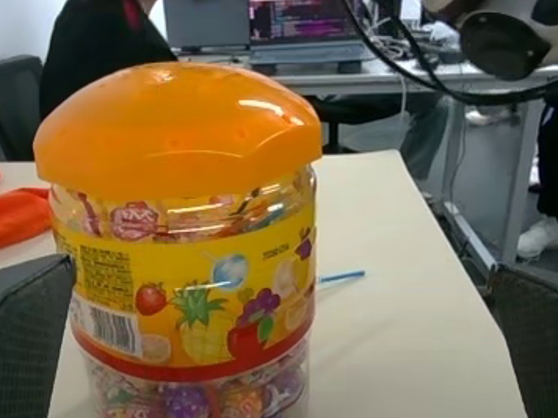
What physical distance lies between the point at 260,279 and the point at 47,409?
7.26 inches

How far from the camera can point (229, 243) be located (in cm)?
25.7

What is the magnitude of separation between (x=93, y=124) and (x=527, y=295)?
209 mm

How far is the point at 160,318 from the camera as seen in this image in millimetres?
266

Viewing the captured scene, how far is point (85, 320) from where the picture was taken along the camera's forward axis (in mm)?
285

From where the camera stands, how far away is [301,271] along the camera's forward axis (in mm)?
286

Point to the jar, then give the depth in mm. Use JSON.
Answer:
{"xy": [182, 285], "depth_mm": 261}

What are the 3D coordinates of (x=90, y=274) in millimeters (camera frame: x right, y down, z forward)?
(-84, 29, 270)

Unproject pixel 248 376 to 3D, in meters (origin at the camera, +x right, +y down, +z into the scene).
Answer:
(-0.014, 0.078, 0.284)

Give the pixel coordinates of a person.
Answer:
(96, 18)

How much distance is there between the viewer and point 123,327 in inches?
10.76

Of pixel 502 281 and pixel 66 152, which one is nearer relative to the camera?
pixel 502 281

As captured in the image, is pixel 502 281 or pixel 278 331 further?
pixel 278 331

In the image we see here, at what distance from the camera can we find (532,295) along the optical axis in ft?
0.302

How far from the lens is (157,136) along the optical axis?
249 mm

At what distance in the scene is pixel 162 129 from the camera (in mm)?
250

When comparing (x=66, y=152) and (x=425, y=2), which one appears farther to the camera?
(x=425, y=2)

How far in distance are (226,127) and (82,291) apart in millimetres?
102

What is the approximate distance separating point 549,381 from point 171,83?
21.9cm
